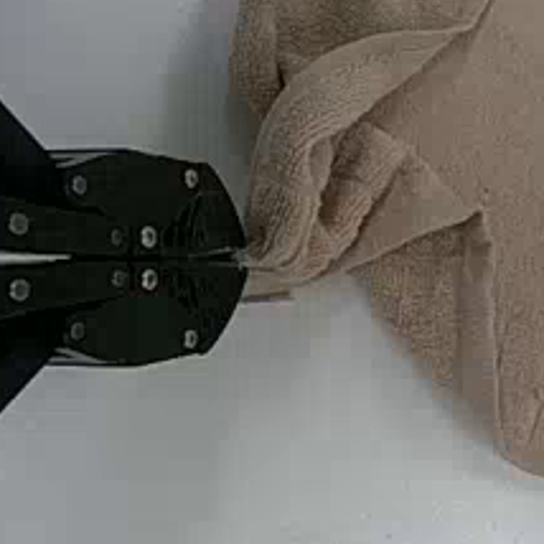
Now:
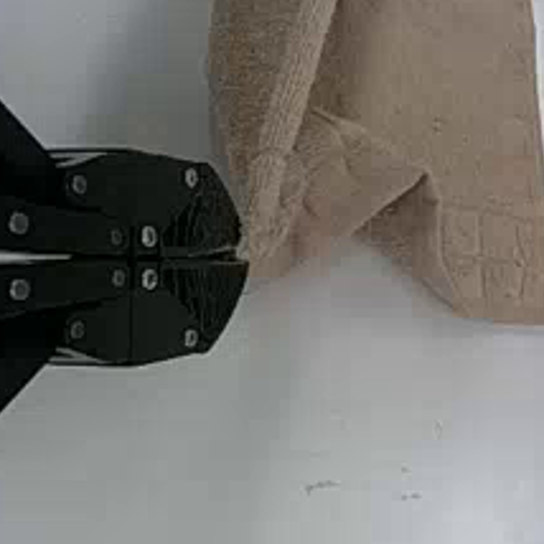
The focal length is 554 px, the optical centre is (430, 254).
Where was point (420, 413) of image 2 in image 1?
out of view
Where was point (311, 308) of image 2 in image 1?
[290, 416]
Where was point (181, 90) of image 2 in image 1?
[194, 120]
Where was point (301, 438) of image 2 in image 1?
out of view
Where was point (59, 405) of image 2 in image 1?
out of view
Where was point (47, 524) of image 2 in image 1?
out of view
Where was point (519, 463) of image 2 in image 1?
out of view
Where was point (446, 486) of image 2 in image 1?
out of view
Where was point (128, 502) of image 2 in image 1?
out of view
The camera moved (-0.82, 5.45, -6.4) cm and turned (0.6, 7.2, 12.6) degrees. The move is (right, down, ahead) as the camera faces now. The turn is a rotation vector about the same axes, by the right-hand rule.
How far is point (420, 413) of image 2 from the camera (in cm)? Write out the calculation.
Same point in image 1: out of view, so can't triangulate
Estimated depth ≈ 29.7 cm
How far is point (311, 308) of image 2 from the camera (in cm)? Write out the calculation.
Same point in image 1: (290, 416)
Lens distortion: small
Without the rotation = (290, 416) rotated by (-0.6, -7.2, -12.6) degrees = (255, 464)
Parallax in y = 464 - 308 = 156 px
Pixels from centre = 464 - 254 = 210 px
Depth = (focal length · move down - pixels from centre · move ahead) / parallax = (554 · 5.45 - 210 · (-6.4)) / 156 = (3019.3 - (-1344)) / 156 = 4363.3 / 156 = 28.0 cm
